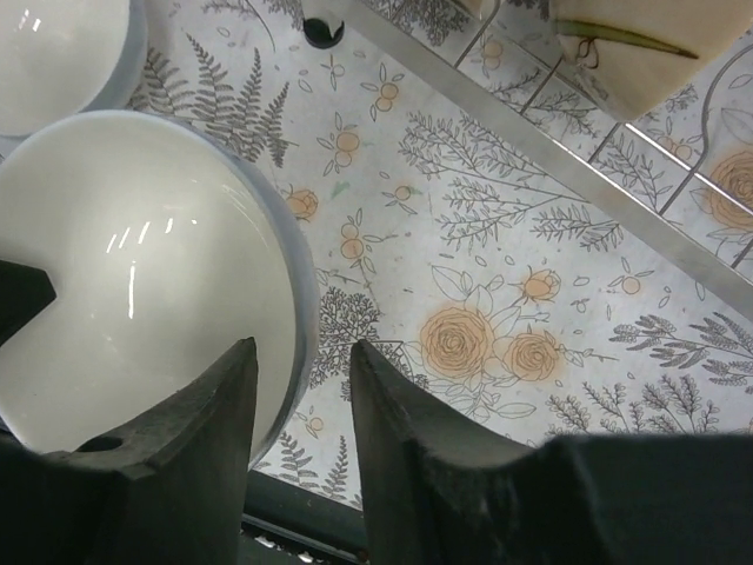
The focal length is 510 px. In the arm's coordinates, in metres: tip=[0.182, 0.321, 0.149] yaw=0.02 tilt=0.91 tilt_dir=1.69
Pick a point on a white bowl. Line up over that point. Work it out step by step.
White bowl: pixel (24, 61)
Going straight down, the gripper lands at: (302, 350)
Gap right in the image: about -0.167 m
Gap up in the image: about 0.147 m
Image right, in the arm's axes = (cos(yaw), sin(yaw)) = (cos(0.02), sin(0.02)) = (1.000, 0.020)
Image up, in the arm's axes = (-sin(yaw), cos(yaw)) = (-0.020, 1.000)
Move = gap right * image right + gap up * image up = -0.167 * (1.000, 0.020) + 0.147 * (-0.020, 1.000) = (-0.170, 0.144) m
Target = tip + move = (0.182, 0.321) + (-0.170, 0.144) = (0.012, 0.465) m
Length of the move = sqrt((-0.170)^2 + 0.144^2) = 0.223 m
Already lined up (within 0.02 m)? 0.223 >= 0.02, so no
